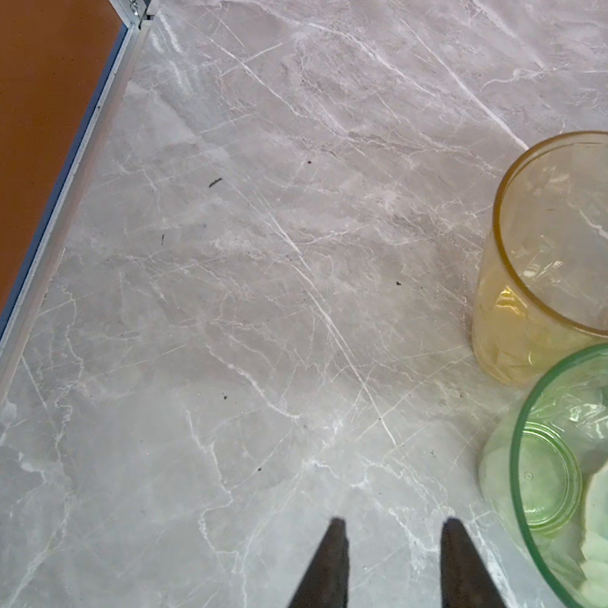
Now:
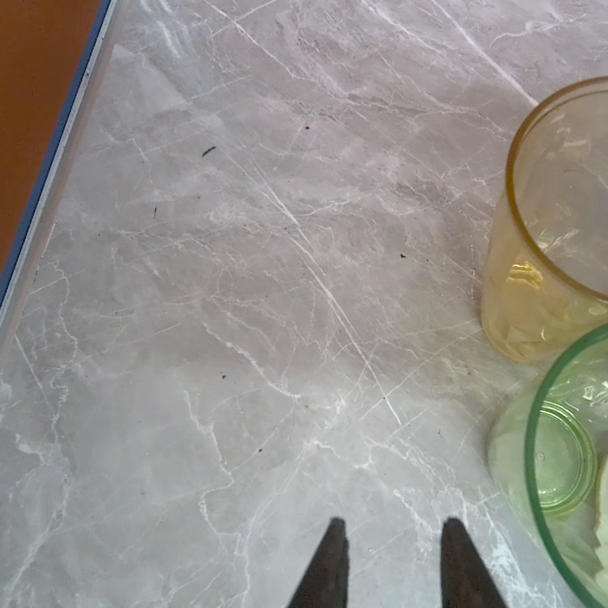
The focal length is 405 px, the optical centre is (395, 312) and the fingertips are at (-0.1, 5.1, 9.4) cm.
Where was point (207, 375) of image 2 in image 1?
[209, 395]
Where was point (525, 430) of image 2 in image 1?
[509, 448]
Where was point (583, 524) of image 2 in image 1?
[569, 541]
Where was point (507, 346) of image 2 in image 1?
[497, 369]
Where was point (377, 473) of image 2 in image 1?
[372, 492]
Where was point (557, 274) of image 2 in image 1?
[538, 304]
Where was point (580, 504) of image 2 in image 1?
[567, 522]
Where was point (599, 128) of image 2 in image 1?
[579, 170]
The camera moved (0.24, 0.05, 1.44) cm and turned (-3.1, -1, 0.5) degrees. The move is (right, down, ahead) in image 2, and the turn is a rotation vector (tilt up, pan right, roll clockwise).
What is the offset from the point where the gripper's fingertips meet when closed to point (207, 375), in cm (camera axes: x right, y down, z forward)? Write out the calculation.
Match in image 1: (209, 395)
Lens distortion: small
Without the rotation = (209, 395) rotated by (3.1, 1, -0.5) degrees = (220, 373)
Parallax in x = 220 − 207 = 13 px
Pixels from centre = 220 − 395 = -175 px
Depth = (focal length × move right − pixels from centre × move ahead) / parallax = (405 × 0.24 − (-175) × 1.44) / 13 = (97.2 − (-252)) / 13 = 349.2 / 13 = 26.9 cm
Right of the camera ≈ -12.4 cm
Down from the camera ≈ 3.9 cm
From the fingertips = (right, down, depth) − fingertips = (-12.4, 3.9, 26.9) − (-0.1, 5.1, 9.4) = (-12.3, -1.2, 17.5) cm
Between the fingers? no
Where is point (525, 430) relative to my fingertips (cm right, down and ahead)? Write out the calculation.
Match in image 1: (509, 448)
Lens distortion: small, but non-square pixels can throw off triangulation
Depth by eye ≈ 11.6 cm
Right of the camera ≈ 3.7 cm
Down from the camera ≈ 3.2 cm
From the fingertips = (right, down, depth) − fingertips = (3.7, 3.2, 11.6) − (-0.1, 5.1, 9.4) = (3.8, -1.9, 2.2) cm
Between the fingers? no
